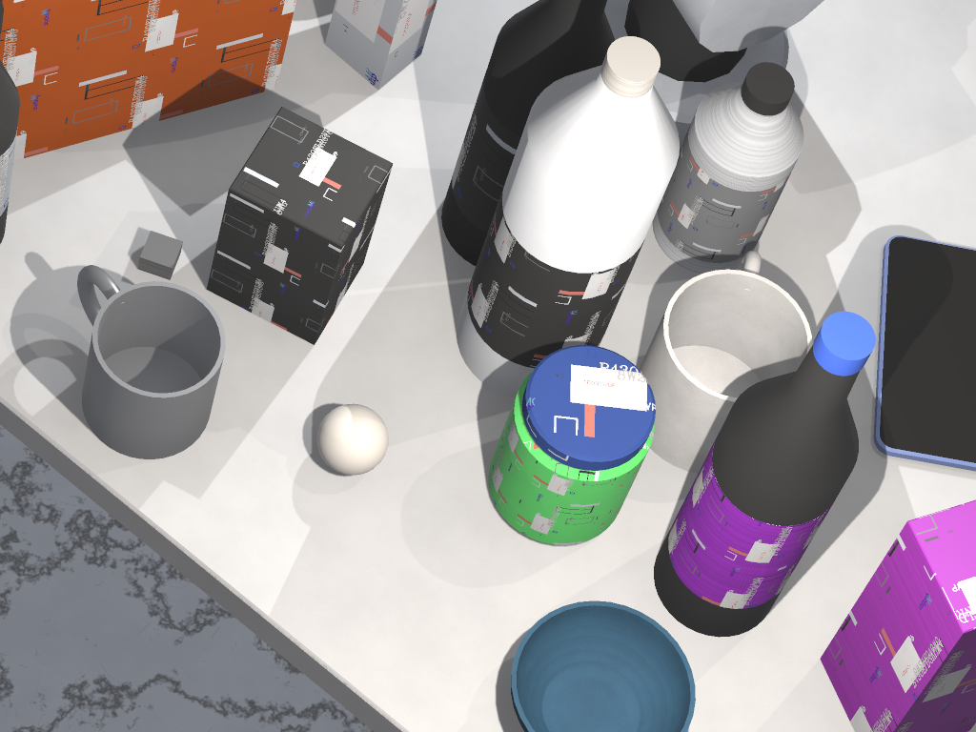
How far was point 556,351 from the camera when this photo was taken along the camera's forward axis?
2.043 meters

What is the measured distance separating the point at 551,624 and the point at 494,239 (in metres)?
0.228

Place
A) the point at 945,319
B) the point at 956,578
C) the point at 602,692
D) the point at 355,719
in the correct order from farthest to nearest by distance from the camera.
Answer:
the point at 355,719, the point at 945,319, the point at 602,692, the point at 956,578

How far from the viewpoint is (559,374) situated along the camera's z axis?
2.034 m

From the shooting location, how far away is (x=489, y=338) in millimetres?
2111

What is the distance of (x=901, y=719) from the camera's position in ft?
6.608

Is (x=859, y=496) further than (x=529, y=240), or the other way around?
(x=859, y=496)

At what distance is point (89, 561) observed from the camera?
8.970ft

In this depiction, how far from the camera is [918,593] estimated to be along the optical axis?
195.0 cm

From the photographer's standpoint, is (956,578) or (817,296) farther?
(817,296)

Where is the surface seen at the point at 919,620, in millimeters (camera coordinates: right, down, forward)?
(242, 143, 1958)

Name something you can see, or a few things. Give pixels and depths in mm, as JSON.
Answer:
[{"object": "jar", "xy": [572, 445], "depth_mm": 2012}, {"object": "ball", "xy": [353, 439], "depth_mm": 2068}]

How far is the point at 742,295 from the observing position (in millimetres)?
2131

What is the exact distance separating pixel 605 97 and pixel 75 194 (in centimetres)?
40.5

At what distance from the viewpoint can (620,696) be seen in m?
2.059

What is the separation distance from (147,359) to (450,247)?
212 millimetres

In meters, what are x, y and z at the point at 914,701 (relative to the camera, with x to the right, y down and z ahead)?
(0.243, 0.192, 1.992)

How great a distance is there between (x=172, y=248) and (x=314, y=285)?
106 millimetres
